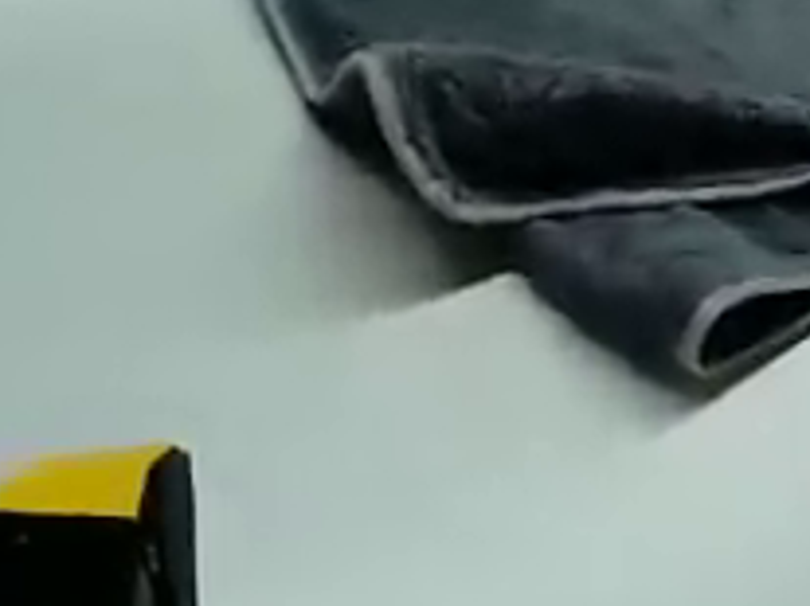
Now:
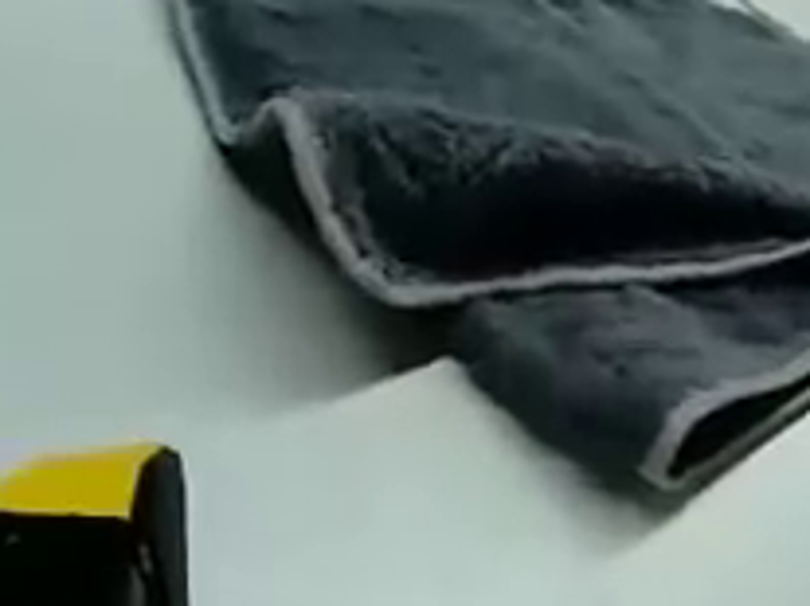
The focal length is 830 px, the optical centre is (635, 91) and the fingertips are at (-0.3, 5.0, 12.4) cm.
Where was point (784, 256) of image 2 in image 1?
out of view
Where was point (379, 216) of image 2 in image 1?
[448, 145]
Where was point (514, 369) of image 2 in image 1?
[567, 276]
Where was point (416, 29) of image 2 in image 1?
out of view
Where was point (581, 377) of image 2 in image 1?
[621, 276]
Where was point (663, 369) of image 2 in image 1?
[698, 267]
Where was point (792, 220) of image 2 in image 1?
out of view
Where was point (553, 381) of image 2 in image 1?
[597, 281]
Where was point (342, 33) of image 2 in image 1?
[414, 2]
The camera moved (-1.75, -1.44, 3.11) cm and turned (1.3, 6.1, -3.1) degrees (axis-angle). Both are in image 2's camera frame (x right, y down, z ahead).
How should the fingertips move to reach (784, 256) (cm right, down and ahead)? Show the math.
Match in image 1: out of view, so can't triangulate
Estimated depth ≈ 27.8 cm
Right of the camera ≈ 5.1 cm
Down from the camera ≈ 5.7 cm
Offset = (right, down, depth) - fingertips = (5.1, 5.7, 27.8) - (-0.3, 5.0, 12.4) = (5.4, 0.7, 15.4) cm
Between the fingers? no
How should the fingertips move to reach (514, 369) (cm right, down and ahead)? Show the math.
Match in image 1: (567, 276)
Lens distortion: too large to triangulate
Estimated depth ≈ 21.0 cm
Right of the camera ≈ -3.2 cm
Down from the camera ≈ 7.4 cm
Offset = (right, down, depth) - fingertips = (-3.2, 7.4, 21.0) - (-0.3, 5.0, 12.4) = (-2.9, 2.4, 8.6) cm
Between the fingers? no
